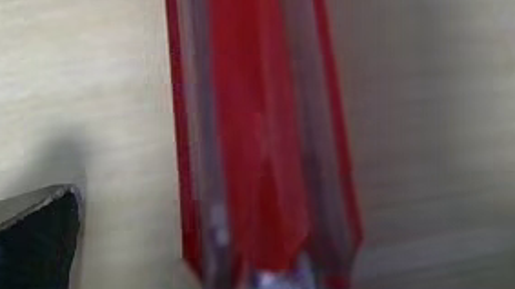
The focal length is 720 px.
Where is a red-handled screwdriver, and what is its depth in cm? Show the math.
Position in the image: (261, 159)
Edges: (183, 215), (353, 199)
Apparent span = √((353 - 183)² + (215 - 199)²) = 171 px
Actual span ≈ 2.3 cm
Depth = focal length · actual span / apparent span = 720 · 2.3 / 171 = 9.7 cm
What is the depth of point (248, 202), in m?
0.090
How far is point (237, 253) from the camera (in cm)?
8.9
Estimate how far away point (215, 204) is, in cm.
9.2
